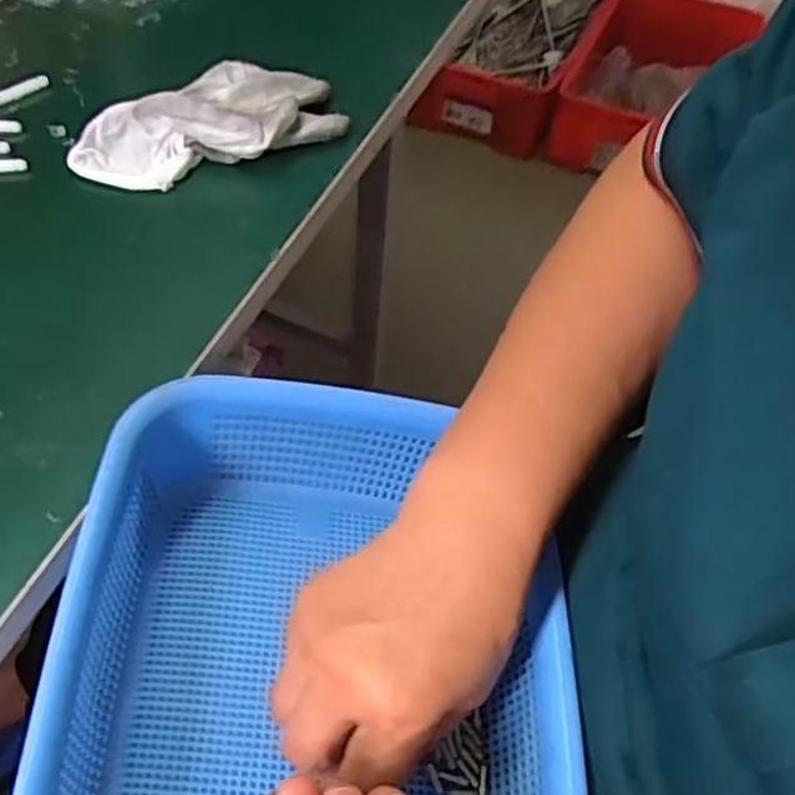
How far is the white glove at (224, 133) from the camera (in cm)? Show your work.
Edges: (68, 167), (330, 87)
Actual size ≈ 15.6 cm
Apparent size = √((330 - 68)² + (167 - 87)²) = 274 px
Focal length ≈ 770 px
Distance from the camera = focal length × actual size / apparent size = 770 × 15.6 / 274 = 43.8 cm
